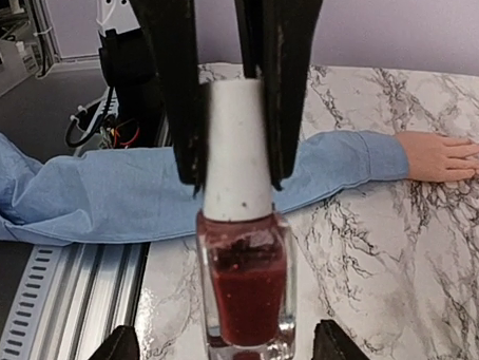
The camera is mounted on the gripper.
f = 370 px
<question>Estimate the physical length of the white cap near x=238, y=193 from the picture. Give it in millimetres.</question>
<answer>The maximum extent of the white cap near x=238, y=193 is roughly 30 millimetres.</answer>
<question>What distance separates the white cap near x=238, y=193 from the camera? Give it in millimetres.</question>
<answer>Looking through the camera, the white cap near x=238, y=193 is about 76 millimetres away.</answer>
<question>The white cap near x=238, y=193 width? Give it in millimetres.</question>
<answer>The true width of the white cap near x=238, y=193 is 13 millimetres.</answer>
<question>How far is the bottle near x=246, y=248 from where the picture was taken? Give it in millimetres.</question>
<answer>Measured from the camera, the bottle near x=246, y=248 is 73 millimetres away.</answer>
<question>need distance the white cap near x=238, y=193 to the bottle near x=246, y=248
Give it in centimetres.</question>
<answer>The Euclidean distance from the white cap near x=238, y=193 to the bottle near x=246, y=248 measures 1.2 centimetres.</answer>
